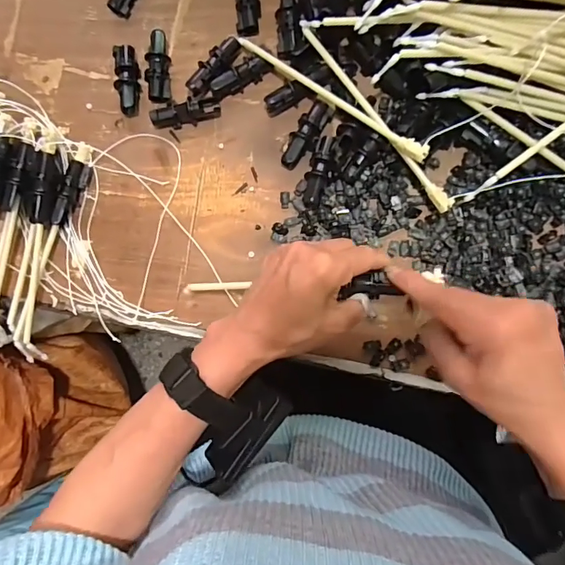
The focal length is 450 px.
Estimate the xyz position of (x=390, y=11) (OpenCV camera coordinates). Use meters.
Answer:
(0.087, -0.221, 0.371)

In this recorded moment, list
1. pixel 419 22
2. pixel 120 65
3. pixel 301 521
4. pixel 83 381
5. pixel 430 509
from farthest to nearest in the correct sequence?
pixel 83 381
pixel 120 65
pixel 419 22
pixel 430 509
pixel 301 521

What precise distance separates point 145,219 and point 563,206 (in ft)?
1.238

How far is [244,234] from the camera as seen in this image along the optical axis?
1.408 feet

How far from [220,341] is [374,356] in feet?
0.533

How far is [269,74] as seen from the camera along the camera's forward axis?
441mm

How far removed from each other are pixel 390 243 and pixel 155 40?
30.0 centimetres

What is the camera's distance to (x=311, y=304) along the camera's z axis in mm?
305

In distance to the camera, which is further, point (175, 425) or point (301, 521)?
point (175, 425)

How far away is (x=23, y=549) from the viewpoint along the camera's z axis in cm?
25.3

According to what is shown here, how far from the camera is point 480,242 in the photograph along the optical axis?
0.409 metres

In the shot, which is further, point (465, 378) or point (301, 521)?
point (465, 378)

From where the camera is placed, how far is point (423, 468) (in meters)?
0.377

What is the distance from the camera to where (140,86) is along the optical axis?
441mm

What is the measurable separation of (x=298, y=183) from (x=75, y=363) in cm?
57.7

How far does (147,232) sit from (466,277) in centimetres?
29.6

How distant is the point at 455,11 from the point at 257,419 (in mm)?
348

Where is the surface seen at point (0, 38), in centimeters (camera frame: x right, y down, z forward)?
(-30.2, -26.1, 45.8)

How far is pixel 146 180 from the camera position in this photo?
0.430 m

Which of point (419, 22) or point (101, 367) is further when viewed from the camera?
point (101, 367)

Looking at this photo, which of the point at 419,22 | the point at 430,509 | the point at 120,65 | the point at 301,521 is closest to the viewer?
the point at 301,521

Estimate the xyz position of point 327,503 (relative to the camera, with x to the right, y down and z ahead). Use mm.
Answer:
(25, 126, 262)

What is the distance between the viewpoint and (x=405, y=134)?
1.279ft
